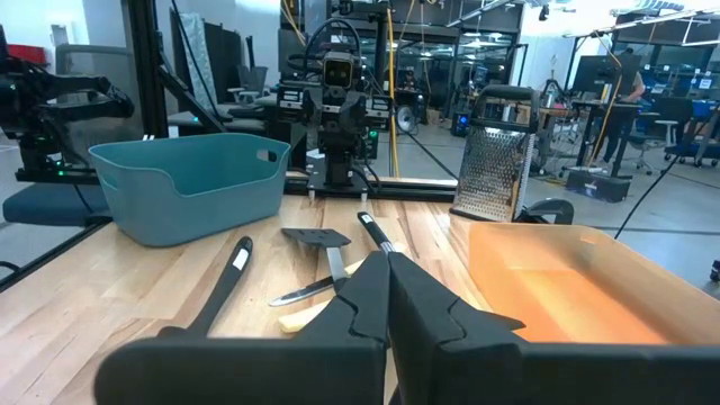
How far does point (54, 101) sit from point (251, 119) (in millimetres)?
642

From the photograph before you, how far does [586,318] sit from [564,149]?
5445 mm

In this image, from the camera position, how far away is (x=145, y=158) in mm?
595

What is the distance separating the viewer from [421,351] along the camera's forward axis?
0.069 meters

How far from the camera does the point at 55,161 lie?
0.745 metres

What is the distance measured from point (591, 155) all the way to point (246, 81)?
4.827 metres

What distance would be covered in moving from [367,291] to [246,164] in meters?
0.681

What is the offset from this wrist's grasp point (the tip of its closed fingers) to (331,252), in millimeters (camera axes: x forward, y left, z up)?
(369, 44, -43)

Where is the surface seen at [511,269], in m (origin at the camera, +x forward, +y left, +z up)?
(0.520, -0.220, -0.091)

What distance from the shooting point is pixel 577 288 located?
48.0 cm

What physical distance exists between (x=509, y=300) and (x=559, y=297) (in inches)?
2.79

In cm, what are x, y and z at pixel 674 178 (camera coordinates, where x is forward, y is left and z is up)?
(505.8, -444.2, 38.6)

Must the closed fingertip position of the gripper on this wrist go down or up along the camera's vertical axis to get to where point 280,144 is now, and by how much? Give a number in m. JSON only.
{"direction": "up", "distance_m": 0.129}

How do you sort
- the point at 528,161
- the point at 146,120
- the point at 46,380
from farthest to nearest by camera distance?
the point at 146,120 → the point at 528,161 → the point at 46,380

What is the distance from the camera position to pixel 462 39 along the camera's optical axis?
577.6 cm

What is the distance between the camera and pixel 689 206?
3.845 metres

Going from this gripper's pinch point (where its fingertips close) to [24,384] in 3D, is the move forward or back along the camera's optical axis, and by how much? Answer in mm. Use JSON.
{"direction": "forward", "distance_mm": 178}

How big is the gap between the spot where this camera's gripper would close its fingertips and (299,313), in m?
0.294

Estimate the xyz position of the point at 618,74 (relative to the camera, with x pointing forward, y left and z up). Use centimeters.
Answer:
(404.4, -292.1, 146.6)

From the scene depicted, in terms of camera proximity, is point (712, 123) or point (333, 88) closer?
point (333, 88)

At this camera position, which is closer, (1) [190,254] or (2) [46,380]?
(2) [46,380]

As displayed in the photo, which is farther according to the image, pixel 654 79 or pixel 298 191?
pixel 654 79

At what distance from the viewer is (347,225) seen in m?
0.629

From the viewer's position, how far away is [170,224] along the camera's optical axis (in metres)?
0.492

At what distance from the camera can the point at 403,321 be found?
82 mm

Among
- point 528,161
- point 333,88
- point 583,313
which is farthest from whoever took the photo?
point 528,161

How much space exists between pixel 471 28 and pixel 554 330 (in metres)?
6.293
